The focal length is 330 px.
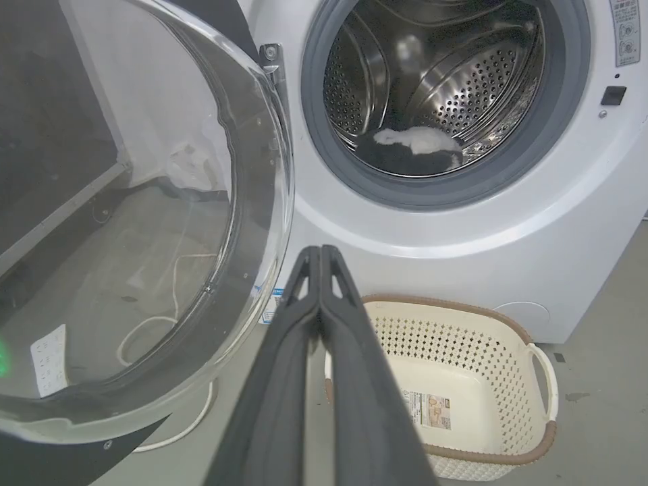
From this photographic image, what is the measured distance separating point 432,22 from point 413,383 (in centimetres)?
70.1

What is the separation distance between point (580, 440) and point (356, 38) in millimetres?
848

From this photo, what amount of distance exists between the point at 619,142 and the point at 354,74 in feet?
1.699

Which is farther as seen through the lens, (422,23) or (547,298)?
(422,23)

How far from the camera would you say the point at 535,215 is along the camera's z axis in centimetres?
47.7

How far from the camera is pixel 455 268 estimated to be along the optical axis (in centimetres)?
54.1

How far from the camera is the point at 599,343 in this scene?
0.651 m

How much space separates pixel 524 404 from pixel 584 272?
22.6 cm

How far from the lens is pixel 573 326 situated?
59.0cm

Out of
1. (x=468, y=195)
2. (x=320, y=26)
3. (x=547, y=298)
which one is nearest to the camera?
(x=320, y=26)

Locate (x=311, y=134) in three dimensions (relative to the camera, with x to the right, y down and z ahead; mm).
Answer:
(-18, -150, 454)

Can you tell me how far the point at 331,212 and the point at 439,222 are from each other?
0.169 m

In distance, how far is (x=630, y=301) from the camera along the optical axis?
72.4 cm

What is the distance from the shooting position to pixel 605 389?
579 millimetres

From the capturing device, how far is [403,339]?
626 mm

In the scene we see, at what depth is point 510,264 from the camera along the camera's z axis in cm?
51.9

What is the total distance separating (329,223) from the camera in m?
0.536

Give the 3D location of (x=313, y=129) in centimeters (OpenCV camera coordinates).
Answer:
(-1.5, -15.4, 44.8)

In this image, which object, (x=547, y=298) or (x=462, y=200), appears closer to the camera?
(x=462, y=200)

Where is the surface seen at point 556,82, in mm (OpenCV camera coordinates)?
(277, -192, 378)

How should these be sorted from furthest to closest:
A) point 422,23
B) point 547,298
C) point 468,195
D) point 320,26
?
1. point 422,23
2. point 547,298
3. point 468,195
4. point 320,26

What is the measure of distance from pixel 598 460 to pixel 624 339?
0.280 m

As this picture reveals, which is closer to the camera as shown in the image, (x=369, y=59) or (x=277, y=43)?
(x=277, y=43)
